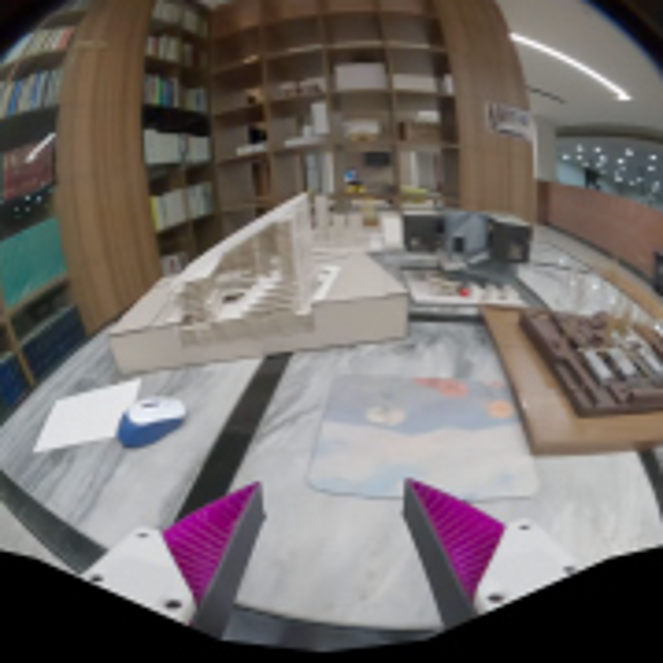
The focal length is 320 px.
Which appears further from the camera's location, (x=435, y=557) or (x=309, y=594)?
(x=309, y=594)

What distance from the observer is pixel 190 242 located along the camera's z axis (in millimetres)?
2376

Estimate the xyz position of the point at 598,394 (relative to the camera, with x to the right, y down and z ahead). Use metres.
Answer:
(0.391, 0.080, 0.341)

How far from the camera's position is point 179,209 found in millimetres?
2144

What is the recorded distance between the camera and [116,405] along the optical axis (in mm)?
439

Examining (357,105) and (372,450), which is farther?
(357,105)

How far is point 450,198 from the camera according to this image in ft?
8.56

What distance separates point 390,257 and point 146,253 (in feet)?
5.21

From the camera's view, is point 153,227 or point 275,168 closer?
point 153,227

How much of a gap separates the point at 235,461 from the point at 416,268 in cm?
78.9

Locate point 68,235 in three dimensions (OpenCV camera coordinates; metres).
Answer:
(-1.323, -0.531, 1.170)

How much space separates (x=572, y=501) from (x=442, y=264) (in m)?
0.60

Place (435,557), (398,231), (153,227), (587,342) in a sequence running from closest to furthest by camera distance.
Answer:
(435,557) → (587,342) → (398,231) → (153,227)

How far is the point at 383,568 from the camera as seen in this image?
22.0 centimetres

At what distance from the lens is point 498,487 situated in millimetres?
280

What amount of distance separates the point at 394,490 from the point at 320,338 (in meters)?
0.31

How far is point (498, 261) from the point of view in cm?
65.3

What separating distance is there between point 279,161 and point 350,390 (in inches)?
111.63

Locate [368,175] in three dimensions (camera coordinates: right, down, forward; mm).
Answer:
(763, -3185, 6045)

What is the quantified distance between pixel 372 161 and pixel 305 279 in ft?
21.05

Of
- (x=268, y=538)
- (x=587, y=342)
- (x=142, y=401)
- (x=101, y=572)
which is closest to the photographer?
(x=101, y=572)

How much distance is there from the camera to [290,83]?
7.403 feet

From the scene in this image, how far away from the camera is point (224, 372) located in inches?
20.34
